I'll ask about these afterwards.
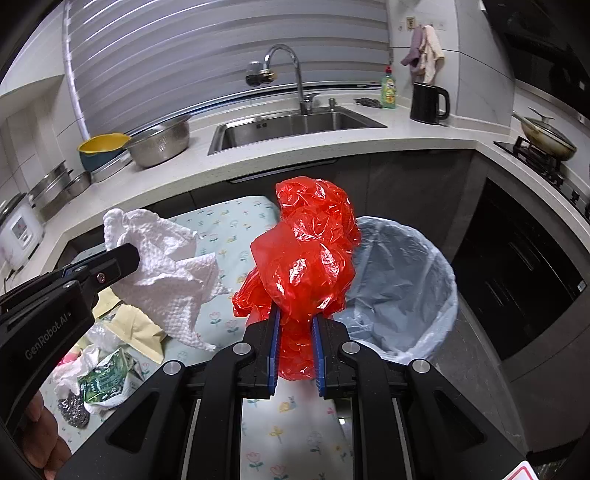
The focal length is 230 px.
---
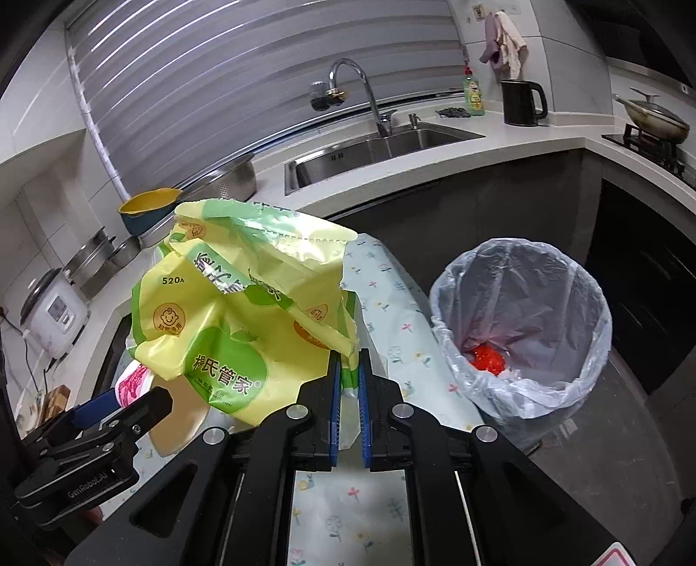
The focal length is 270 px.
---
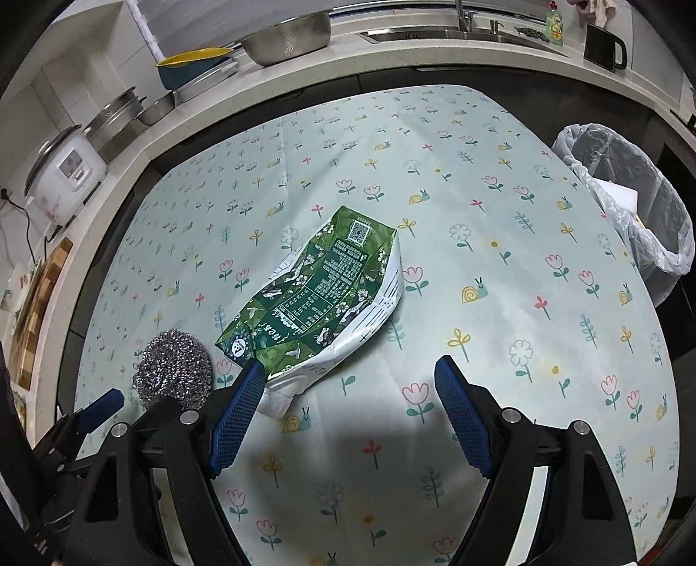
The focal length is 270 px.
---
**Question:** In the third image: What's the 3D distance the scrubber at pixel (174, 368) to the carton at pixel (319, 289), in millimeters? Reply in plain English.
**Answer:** About 120 millimeters apart.

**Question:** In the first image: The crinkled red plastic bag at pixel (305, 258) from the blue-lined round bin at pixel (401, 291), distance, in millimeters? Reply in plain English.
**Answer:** Just about 397 millimeters.

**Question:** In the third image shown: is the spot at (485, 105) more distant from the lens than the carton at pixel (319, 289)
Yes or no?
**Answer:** yes

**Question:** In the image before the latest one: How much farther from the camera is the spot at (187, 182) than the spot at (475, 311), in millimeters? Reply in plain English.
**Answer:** by 479 millimeters

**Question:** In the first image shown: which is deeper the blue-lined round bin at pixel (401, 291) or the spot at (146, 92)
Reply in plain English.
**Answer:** Farther: the spot at (146, 92)

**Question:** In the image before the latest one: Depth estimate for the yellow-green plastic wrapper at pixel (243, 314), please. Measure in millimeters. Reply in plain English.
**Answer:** 134 millimeters or so.

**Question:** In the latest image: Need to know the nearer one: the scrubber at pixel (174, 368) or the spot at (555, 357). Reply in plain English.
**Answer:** That's the spot at (555, 357).

